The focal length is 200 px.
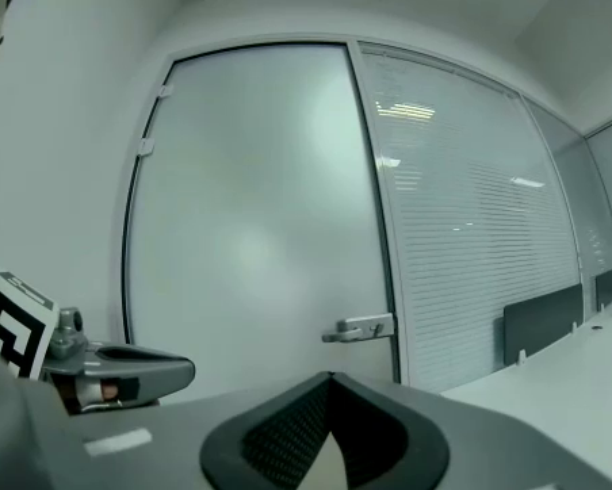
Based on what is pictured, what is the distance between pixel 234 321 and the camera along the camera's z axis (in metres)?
0.549

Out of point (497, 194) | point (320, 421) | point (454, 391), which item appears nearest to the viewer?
point (320, 421)

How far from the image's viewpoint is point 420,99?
73.7 cm

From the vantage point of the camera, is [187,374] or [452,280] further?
[452,280]

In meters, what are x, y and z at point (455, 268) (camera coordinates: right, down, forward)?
(0.496, 0.068, 0.572)

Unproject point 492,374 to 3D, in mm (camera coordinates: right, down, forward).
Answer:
(642, 435, 448)

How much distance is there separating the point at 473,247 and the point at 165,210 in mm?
1062

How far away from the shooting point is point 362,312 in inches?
21.71

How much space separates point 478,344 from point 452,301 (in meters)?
0.202

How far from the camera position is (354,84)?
2.462 feet

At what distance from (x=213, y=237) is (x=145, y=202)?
31.7 cm

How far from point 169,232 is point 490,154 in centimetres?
130.7

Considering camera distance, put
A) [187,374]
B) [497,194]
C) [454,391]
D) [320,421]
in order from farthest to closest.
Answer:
[497,194] → [454,391] → [187,374] → [320,421]

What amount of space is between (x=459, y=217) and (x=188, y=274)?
0.917 m

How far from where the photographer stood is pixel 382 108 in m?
0.711

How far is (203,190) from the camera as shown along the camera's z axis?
64.2 cm

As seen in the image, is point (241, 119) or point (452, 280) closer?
point (452, 280)

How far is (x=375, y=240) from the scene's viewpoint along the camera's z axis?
1.964 feet

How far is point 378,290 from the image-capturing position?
565mm

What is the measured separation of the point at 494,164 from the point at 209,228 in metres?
1.165

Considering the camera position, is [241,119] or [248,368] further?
[241,119]

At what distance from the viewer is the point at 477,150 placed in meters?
0.683

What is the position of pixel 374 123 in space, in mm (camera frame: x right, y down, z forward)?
(236, -449, 679)
